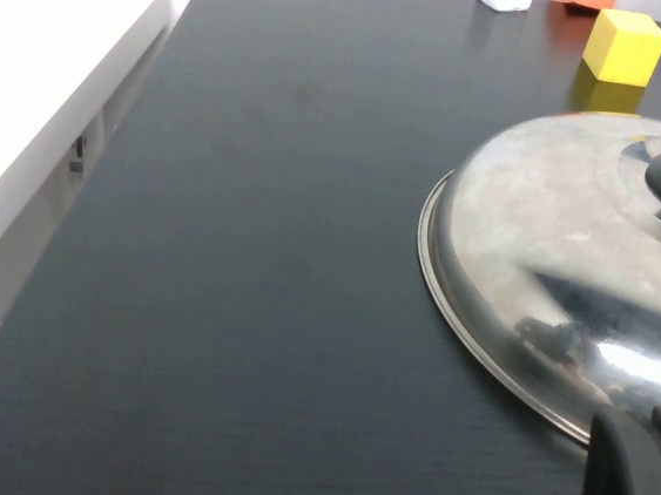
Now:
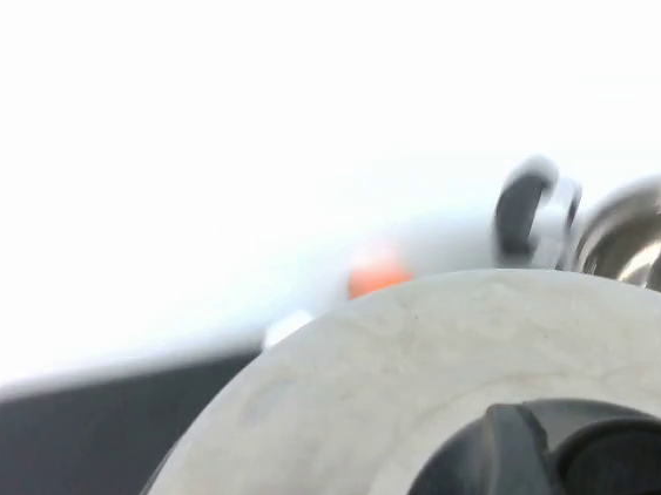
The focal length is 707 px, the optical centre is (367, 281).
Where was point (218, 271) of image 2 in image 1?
out of view
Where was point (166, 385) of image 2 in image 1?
out of view
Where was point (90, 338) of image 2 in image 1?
out of view
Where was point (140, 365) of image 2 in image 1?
out of view
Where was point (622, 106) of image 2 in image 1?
out of view
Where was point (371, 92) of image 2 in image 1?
out of view
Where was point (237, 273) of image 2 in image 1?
out of view
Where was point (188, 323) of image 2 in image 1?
out of view
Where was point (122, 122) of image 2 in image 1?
out of view
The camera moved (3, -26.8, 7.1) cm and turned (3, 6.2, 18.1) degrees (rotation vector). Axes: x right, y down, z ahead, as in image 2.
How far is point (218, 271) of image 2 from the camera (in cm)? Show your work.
Match in image 1: out of view, so can't triangulate
Depth ≈ 51.2 cm
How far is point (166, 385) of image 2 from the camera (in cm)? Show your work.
Match in image 1: out of view, so can't triangulate
Depth ≈ 51.1 cm
